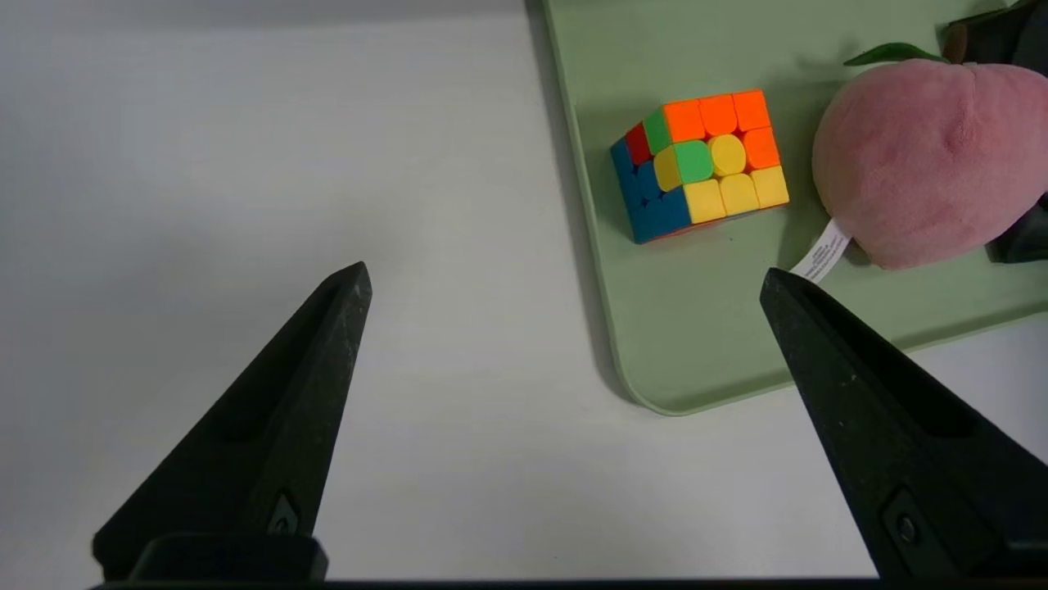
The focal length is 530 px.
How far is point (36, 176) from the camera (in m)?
0.221
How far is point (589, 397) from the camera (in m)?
0.276
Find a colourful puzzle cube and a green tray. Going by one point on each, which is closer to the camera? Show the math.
Colourful puzzle cube: pixel (697, 156), depth ~ 23.5 cm
Green tray: pixel (652, 52), depth ~ 29.7 cm
Depths: 23.5 < 29.7
Closer to the camera: colourful puzzle cube
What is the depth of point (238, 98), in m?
0.243
